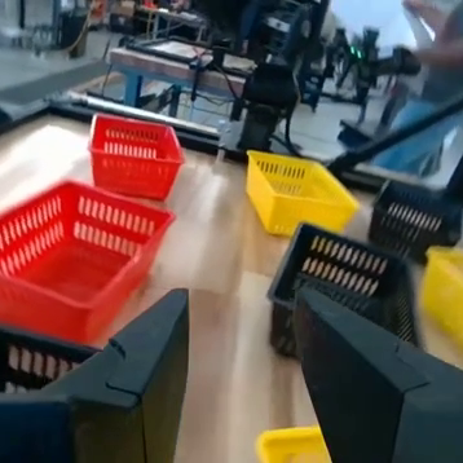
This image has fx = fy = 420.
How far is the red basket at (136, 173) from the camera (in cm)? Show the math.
Actual size ~ 10.8 cm
Opposite edges: (89, 150), (179, 166)
Size in pixels = sqrt((179 - 89)**2 + (166 - 150)**2) = 91 px
Distance from the camera = focal length * actual size / size in pixels = 420 * 10.8 / 91 = 49.8 cm
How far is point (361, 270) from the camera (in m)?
0.427
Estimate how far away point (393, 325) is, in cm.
35.9
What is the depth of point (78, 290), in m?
0.347
